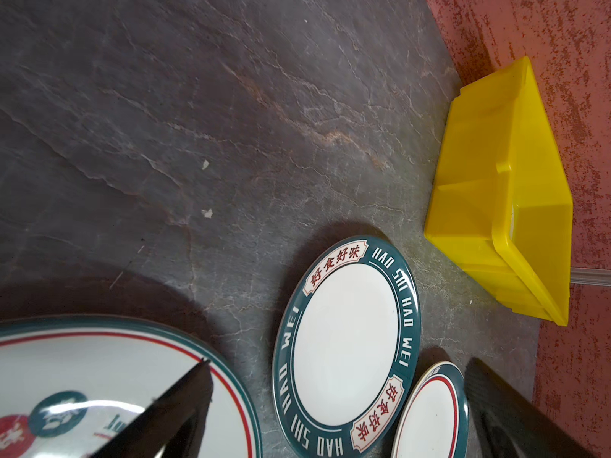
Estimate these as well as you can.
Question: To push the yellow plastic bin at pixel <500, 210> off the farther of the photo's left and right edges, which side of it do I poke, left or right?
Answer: Right

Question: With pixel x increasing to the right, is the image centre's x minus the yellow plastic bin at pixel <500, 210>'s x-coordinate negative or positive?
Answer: Negative

